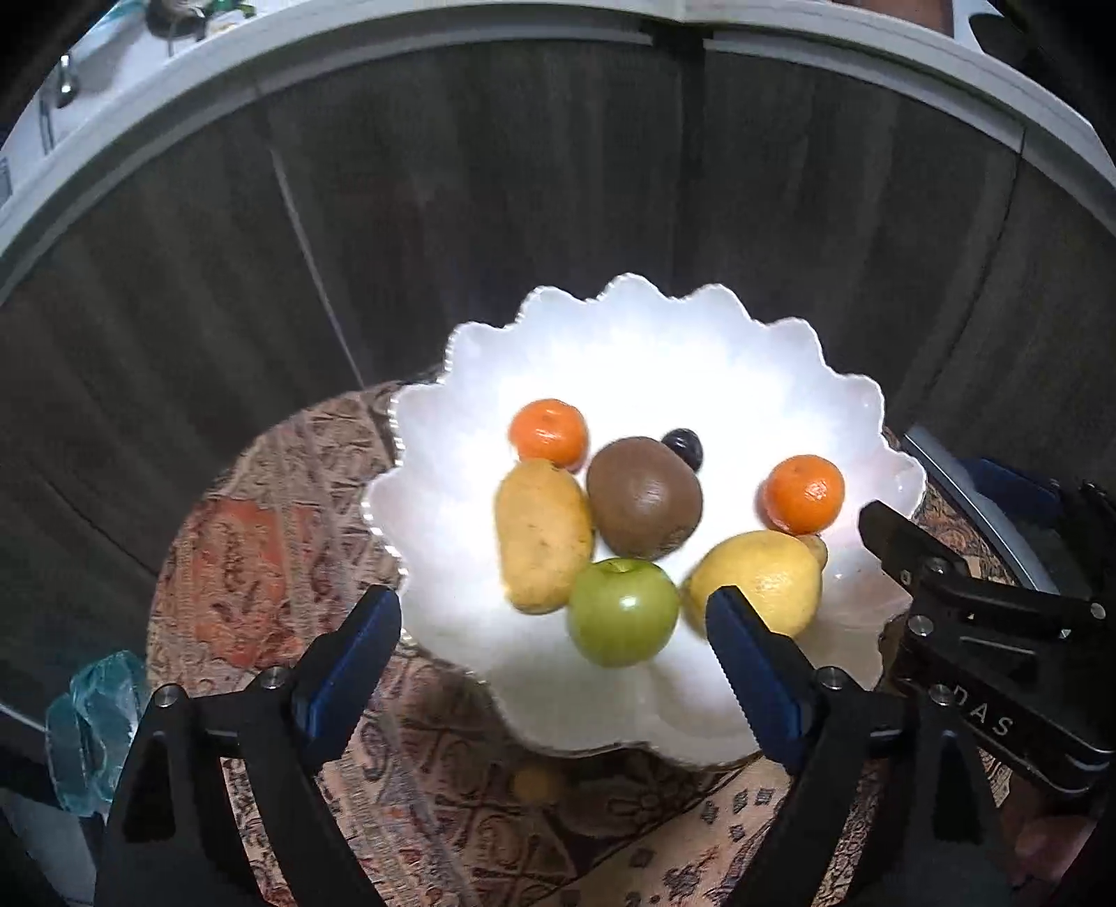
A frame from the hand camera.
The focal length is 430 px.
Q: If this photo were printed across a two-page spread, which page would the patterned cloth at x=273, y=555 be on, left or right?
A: left
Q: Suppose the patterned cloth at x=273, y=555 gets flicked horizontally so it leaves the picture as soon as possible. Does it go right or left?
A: left
